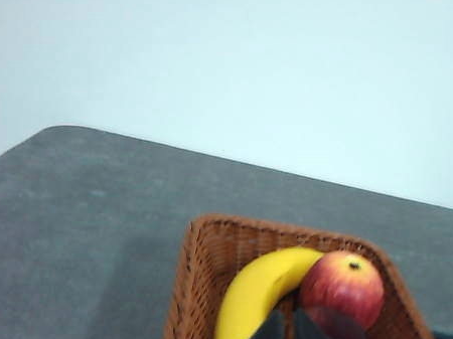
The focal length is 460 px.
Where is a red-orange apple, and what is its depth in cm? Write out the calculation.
Position in the image: (342, 283)
Endpoints: (307, 272), (383, 298)
Span in the image = √((383 - 307)² + (298 - 272)²) = 80 px
Physical span ≈ 6.6 cm
Distance = focal length · physical span / span in the image = 460 · 6.6 / 80 = 38.0 cm
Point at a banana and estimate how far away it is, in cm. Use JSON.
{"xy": [277, 273], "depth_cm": 39.2}
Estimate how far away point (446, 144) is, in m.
0.76
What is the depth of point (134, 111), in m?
0.70
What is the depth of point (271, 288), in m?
0.38
